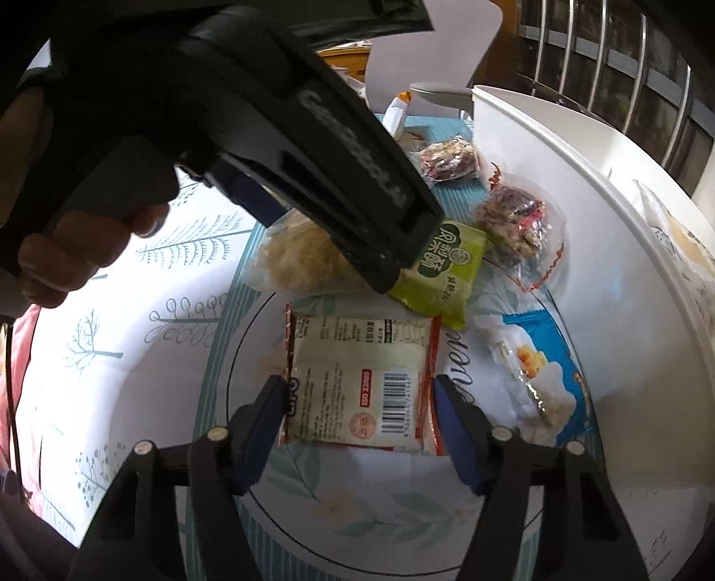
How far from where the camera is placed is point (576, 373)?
96 millimetres

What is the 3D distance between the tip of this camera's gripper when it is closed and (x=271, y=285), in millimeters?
68

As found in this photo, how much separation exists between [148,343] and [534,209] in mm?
266

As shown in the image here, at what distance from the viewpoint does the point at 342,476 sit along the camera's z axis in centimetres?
10.6

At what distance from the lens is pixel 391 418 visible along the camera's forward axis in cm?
10.8

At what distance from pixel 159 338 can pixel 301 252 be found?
11.9 cm

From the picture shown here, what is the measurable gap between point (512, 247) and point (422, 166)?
11.6 centimetres

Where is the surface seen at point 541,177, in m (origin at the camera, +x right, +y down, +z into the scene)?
(0.109, -0.077, 0.122)

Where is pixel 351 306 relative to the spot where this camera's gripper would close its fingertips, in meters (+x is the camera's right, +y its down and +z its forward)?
(-0.005, -0.037, 0.024)

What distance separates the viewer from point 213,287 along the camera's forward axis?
6.72 inches

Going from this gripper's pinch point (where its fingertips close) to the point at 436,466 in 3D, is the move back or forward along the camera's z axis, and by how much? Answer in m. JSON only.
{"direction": "back", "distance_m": 0.025}

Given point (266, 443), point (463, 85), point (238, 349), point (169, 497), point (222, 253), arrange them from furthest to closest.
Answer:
point (463, 85)
point (222, 253)
point (238, 349)
point (266, 443)
point (169, 497)

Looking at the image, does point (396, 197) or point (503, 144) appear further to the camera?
point (503, 144)

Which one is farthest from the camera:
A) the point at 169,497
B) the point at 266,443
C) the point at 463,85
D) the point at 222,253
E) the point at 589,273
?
the point at 463,85

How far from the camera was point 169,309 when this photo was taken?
16.4 centimetres

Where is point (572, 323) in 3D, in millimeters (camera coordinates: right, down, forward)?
(123, 9, 122)

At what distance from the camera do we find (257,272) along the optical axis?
0.14 m

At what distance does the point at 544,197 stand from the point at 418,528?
0.19 m

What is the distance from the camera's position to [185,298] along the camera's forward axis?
168 mm

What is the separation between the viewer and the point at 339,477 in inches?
4.15

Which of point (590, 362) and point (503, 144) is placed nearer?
point (590, 362)

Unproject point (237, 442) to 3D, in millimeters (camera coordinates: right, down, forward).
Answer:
(-36, 40, 68)

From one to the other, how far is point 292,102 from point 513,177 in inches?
6.61

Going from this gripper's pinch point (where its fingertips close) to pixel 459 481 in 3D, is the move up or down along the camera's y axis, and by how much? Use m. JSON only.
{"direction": "down", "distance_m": 0.042}

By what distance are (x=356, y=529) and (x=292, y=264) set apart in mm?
132

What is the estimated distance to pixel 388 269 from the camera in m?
0.12

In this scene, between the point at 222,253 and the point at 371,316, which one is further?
the point at 222,253
